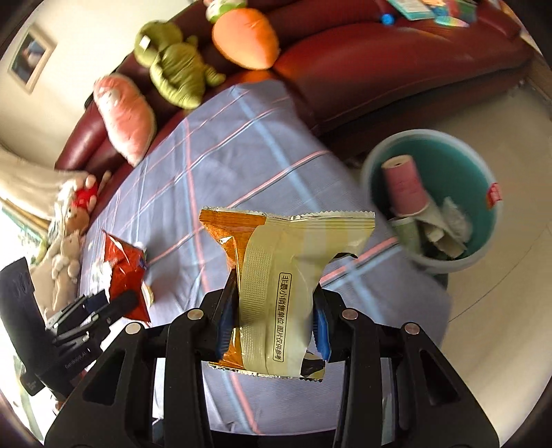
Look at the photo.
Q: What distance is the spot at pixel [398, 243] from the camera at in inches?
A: 7.0
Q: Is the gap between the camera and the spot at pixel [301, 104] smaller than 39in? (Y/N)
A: Y
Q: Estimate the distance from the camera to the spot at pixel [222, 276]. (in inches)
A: 9.7
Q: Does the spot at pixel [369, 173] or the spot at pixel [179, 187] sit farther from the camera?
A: spot at pixel [179, 187]
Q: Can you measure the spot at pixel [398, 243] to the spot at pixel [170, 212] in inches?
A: 14.2
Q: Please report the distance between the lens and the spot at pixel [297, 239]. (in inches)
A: 4.0
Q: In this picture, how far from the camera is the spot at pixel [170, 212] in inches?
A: 14.2
